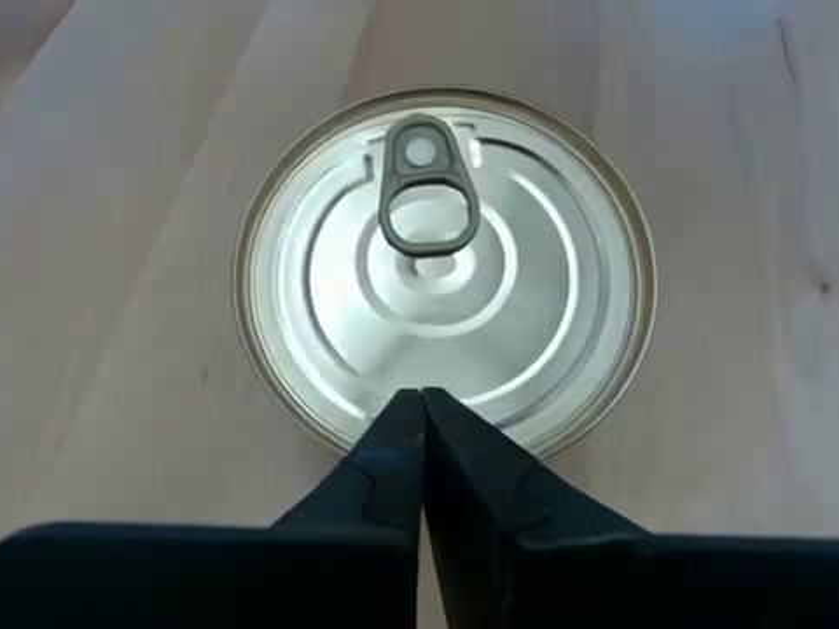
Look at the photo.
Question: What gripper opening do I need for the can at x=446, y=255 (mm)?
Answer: 82 millimetres

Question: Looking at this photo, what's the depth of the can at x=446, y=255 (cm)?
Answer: 11.1 centimetres

